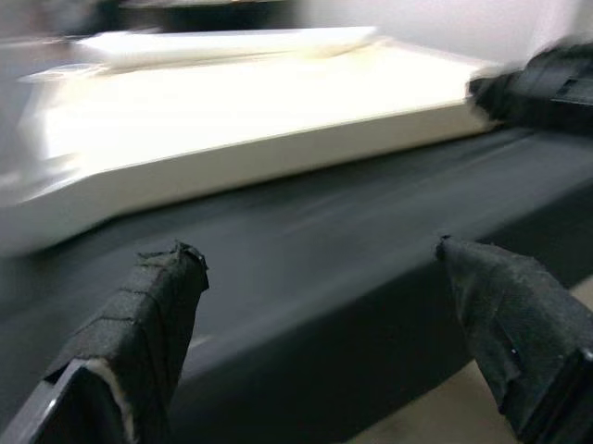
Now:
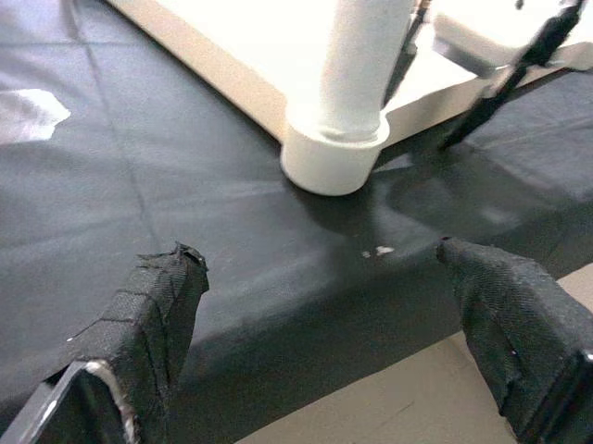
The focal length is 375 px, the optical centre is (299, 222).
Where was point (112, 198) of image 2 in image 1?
out of view
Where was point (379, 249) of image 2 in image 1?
hidden
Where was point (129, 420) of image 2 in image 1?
on the gripper
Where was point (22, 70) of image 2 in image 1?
out of view
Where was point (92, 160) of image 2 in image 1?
out of view
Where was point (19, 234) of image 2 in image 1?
out of view
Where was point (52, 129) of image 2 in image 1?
out of view
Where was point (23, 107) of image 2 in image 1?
out of view
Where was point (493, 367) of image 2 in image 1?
on the gripper
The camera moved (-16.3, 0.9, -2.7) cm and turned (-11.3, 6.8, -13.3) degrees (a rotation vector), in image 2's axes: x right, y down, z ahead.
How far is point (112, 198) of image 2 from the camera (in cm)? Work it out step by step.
Same point in image 1: out of view, so can't triangulate
Depth by eye ≈ 18.5 cm
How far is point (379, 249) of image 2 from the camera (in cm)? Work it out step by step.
Same point in image 1: hidden, so can't triangulate
Depth by eye ≈ 19.2 cm
